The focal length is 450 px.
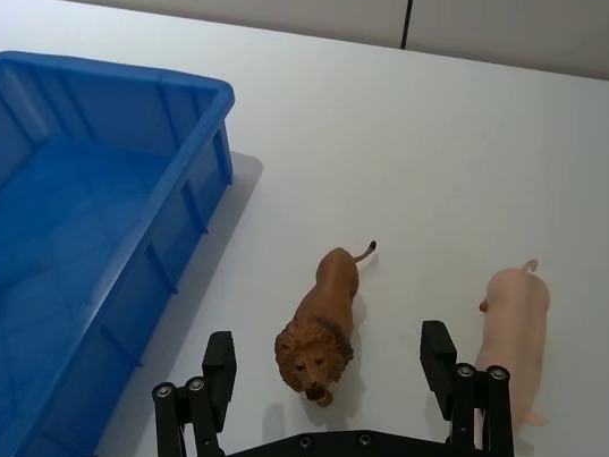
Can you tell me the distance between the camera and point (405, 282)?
0.27 meters

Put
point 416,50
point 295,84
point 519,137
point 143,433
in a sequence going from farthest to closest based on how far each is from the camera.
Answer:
point 416,50 → point 295,84 → point 519,137 → point 143,433

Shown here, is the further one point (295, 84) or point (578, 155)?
point (295, 84)

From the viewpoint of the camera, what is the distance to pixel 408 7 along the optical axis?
418mm

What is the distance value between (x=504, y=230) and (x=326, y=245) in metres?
0.12

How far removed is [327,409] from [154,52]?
379 millimetres

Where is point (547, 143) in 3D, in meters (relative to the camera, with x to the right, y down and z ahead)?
(0.192, -0.067, 0.347)

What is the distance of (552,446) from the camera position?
8.33 inches

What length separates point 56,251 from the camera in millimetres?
291

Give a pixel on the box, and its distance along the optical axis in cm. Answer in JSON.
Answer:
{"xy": [112, 69], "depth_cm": 29.8}

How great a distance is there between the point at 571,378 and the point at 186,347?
8.22 inches

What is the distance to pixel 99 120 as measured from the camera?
1.088 feet

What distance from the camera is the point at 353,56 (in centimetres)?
43.1

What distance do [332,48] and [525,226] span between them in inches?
10.18

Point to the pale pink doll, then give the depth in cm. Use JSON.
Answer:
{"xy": [516, 327], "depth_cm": 20.3}

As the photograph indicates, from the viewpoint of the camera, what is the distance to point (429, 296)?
266mm

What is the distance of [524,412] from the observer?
189mm

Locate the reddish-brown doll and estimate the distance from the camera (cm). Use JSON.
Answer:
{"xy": [323, 320], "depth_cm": 19.1}

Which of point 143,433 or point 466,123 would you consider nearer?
point 143,433

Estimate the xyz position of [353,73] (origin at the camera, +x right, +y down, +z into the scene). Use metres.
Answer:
(0.046, -0.145, 0.414)
